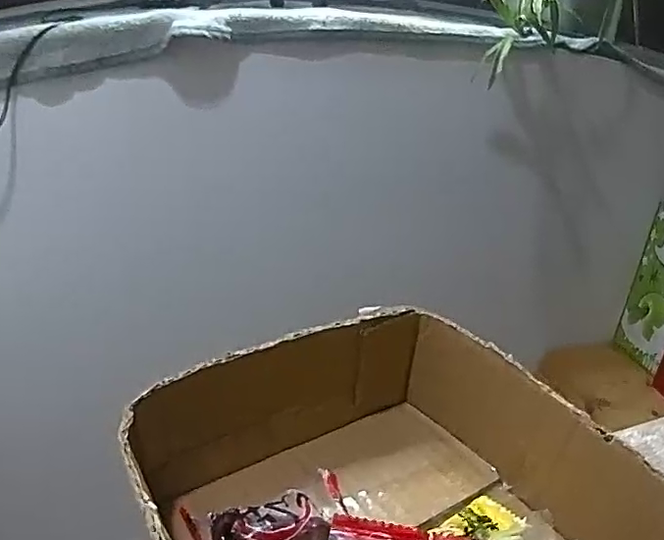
Prompt: Work out how far pixel (628, 94) is from the camera's viewpoint. (in mm)
Response: 665

Prompt: Compare the depth of pixel (40, 473) and pixel (527, 258). Which is farther?
Response: pixel (527, 258)

Prompt: How far is pixel (520, 3) from me, looking through this camera? (in mm)
Response: 503

Prompt: Estimate the distance from the camera to pixel (62, 386). (in mm)
Response: 603

Prompt: Which is nearer to us in this shot, pixel (382, 355) or pixel (161, 347)?
Response: pixel (382, 355)

